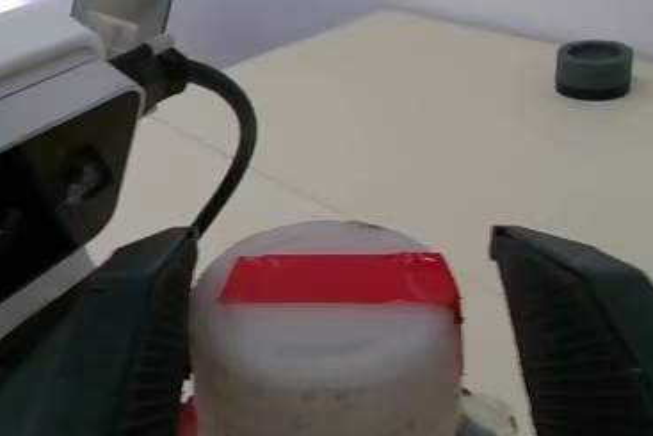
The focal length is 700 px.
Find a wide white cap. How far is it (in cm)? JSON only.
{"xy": [328, 404], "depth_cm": 8.9}
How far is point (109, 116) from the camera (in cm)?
12.5
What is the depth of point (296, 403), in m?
0.09
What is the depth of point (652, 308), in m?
0.07
